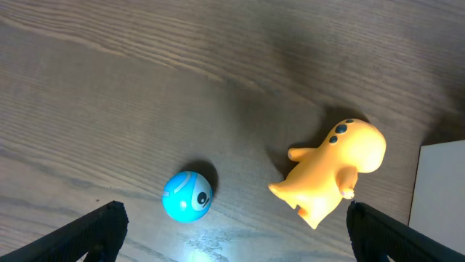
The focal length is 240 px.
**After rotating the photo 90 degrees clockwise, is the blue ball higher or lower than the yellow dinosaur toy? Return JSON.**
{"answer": "higher"}

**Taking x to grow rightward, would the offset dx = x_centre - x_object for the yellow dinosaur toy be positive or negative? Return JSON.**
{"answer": "negative"}

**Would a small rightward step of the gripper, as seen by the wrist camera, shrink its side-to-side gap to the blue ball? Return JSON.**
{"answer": "no"}

